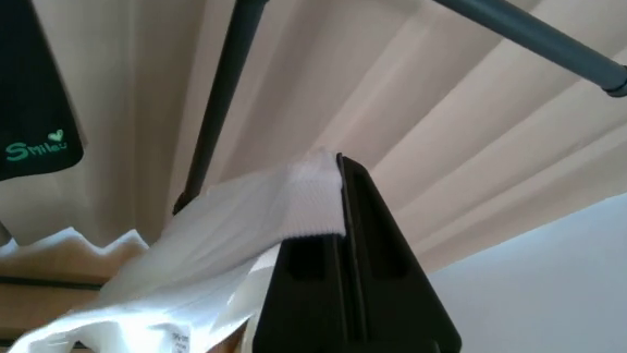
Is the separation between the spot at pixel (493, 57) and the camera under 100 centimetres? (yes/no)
Yes
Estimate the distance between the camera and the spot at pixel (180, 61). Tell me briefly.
52.5 centimetres from the camera.
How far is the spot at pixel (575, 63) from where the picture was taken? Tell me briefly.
It's roughly 28.3 centimetres from the lens.
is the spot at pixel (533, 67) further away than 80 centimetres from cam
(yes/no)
No
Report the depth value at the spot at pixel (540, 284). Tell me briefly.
Somewhere near 101.6 centimetres.
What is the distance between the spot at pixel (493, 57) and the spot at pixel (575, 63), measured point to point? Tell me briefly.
About 27.5 centimetres.
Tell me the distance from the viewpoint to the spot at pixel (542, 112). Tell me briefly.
I'd estimate 64.4 centimetres.
